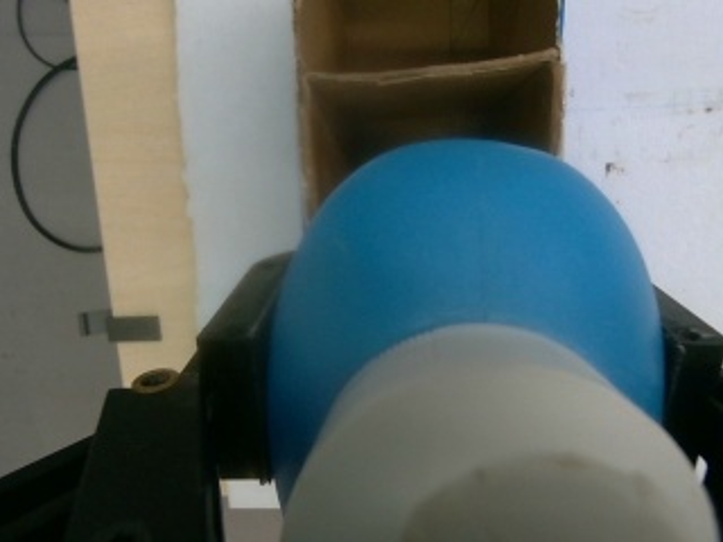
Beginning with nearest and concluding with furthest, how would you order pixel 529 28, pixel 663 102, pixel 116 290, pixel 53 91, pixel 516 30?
pixel 529 28, pixel 516 30, pixel 663 102, pixel 116 290, pixel 53 91

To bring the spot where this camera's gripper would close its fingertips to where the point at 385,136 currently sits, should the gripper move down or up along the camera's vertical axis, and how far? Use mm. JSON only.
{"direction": "up", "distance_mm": 101}

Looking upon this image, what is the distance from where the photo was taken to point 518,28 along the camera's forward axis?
242 mm

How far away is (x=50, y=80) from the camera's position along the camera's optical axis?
3.453ft

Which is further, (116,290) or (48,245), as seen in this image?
(48,245)

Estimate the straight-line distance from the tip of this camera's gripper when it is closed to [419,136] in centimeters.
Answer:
25.1

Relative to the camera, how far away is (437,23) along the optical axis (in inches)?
12.93

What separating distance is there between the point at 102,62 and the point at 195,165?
10.5 centimetres

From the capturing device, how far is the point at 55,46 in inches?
40.96

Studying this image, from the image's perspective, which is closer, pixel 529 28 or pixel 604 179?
pixel 529 28

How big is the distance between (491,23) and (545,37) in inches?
5.99

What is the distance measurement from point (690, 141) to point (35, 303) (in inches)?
50.00

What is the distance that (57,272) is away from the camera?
3.681ft

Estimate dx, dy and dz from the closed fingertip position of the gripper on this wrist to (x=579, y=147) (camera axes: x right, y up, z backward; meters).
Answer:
(0.136, 0.093, -0.219)

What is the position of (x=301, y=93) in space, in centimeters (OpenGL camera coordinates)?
(-2.2, 6.6, -18.4)

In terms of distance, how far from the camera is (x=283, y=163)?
36.2 cm

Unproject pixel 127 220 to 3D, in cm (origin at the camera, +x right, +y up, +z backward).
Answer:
(-18.4, 4.0, -39.7)

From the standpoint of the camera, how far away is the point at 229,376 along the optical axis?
0.247ft

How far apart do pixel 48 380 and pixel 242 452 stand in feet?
4.32

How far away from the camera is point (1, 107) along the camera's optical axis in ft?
3.52

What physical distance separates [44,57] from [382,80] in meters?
1.15

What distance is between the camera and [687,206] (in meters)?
0.33

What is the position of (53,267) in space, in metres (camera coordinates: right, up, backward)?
(-0.682, 0.008, -1.121)

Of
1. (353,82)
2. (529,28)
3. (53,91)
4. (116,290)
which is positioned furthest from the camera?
(53,91)

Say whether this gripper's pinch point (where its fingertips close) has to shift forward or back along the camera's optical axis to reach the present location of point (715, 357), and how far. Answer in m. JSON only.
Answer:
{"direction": "back", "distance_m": 0.041}

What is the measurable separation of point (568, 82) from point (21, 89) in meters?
1.15

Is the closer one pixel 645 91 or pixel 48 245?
pixel 645 91
